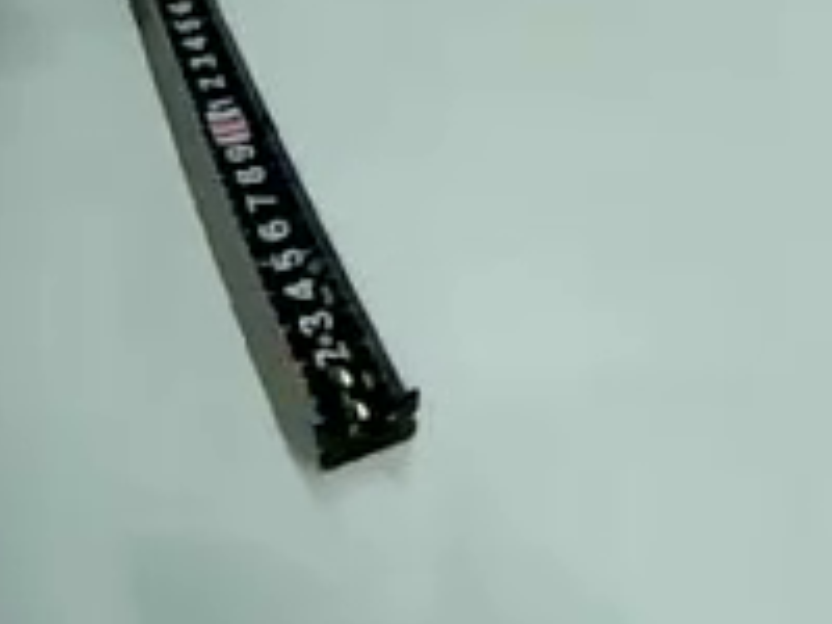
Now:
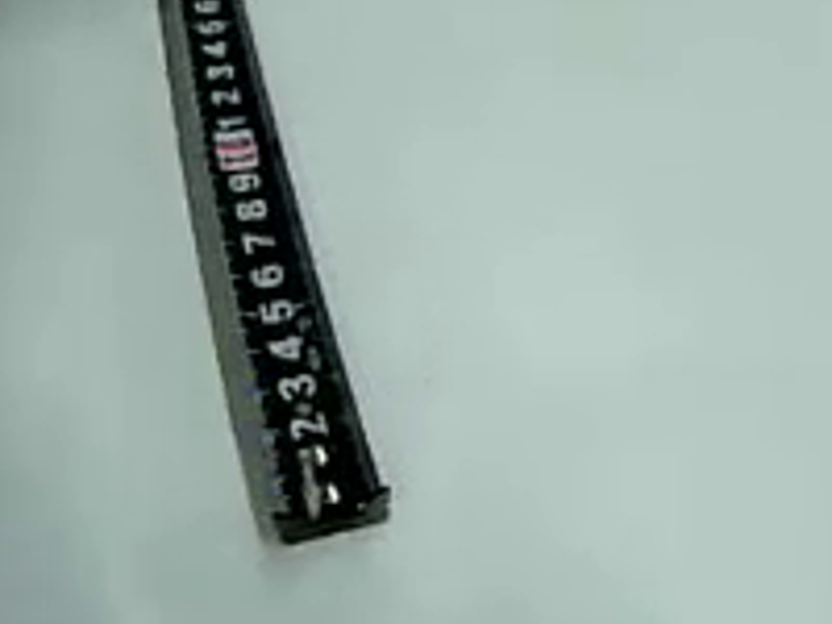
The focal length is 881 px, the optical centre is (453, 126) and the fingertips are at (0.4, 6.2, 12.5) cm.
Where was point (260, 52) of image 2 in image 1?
[237, 41]
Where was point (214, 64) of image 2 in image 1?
[195, 55]
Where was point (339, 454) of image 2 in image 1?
[363, 375]
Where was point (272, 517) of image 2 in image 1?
[312, 447]
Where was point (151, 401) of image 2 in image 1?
[170, 394]
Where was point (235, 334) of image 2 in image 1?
[253, 290]
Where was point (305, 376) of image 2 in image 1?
[322, 312]
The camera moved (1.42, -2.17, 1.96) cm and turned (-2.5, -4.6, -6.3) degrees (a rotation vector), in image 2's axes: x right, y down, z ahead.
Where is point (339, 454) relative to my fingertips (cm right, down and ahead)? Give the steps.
In image 1: (363, 375)
Lens distortion: large, but it mostly cancels out here
Corrected for the turn = (363, 375) rotated by (2.5, 4.6, 6.3) degrees = (410, 325)
Parallax in y = 325 - 454 = -129 px
Pixels from centre = 325 - 126 = 199 px
Depth = (focal length * move down - pixels from centre * move ahead) / parallax = (881 * (-2.17) - 199 * 1.96) / (-129) = (-1911.77 - 390.04) / (-129) = -2301.81 / (-129) = 17.8 cm
Right of the camera ~ -2.4 cm
Down from the camera ~ 7.0 cm
From the fingertips = (right, down, depth) - fingertips = (-2.4, 7.0, 17.8) - (0.4, 6.2, 12.5) = (-2.8, 0.8, 5.3) cm
Between the fingers? no
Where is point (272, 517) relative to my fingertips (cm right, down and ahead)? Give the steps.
In image 1: (312, 447)
Lens distortion: too large to triangulate
Depth ~ 17.1 cm
Right of the camera ~ -3.8 cm
Down from the camera ~ 8.3 cm
From the fingertips = (right, down, depth) - fingertips = (-3.8, 8.3, 17.1) - (0.4, 6.2, 12.5) = (-4.2, 2.1, 4.6) cm
Between the fingers? no
